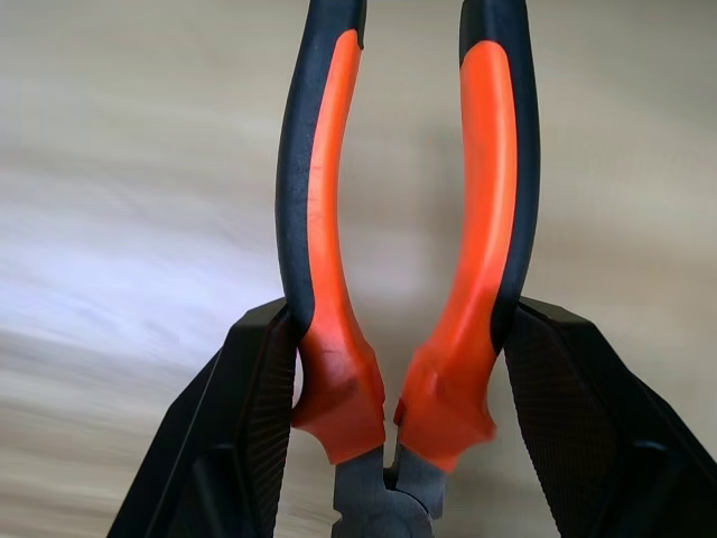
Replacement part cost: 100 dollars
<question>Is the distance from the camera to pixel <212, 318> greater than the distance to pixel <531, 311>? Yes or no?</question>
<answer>yes</answer>
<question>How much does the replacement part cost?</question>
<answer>100 dollars</answer>
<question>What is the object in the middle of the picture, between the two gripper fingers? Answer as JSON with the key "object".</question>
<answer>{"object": "pliers"}</answer>
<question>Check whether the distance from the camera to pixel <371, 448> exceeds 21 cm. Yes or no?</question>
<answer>no</answer>
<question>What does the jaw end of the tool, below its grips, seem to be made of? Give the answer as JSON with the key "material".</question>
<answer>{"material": "metal"}</answer>
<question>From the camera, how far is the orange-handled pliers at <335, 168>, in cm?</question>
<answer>7.9 cm</answer>
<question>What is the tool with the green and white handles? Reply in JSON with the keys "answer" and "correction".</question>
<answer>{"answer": "a pair of pliers", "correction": "The handles are orange and black, not green and white."}</answer>
